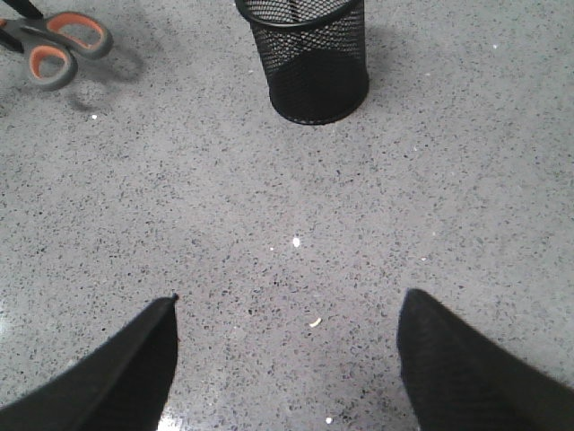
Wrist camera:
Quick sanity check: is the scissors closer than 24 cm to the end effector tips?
No
